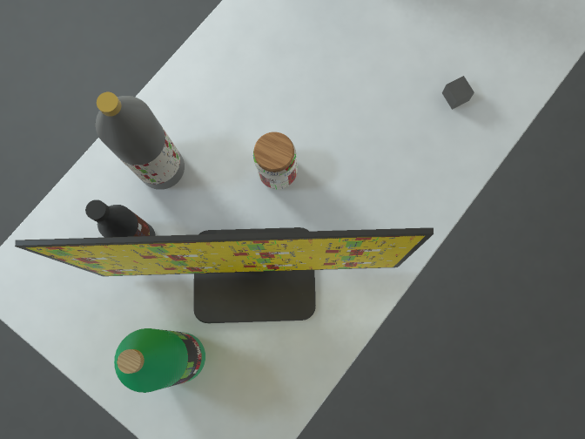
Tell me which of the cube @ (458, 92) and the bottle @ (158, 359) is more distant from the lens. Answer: The cube is more distant.
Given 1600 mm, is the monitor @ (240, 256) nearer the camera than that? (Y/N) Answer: Y
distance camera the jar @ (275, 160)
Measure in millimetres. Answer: About 1020 mm from the camera.
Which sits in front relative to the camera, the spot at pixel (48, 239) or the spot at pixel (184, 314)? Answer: the spot at pixel (48, 239)
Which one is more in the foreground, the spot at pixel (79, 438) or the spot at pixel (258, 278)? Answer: The spot at pixel (258, 278), by the look of it.
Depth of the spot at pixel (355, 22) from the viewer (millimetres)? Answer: Its depth is about 1203 mm.
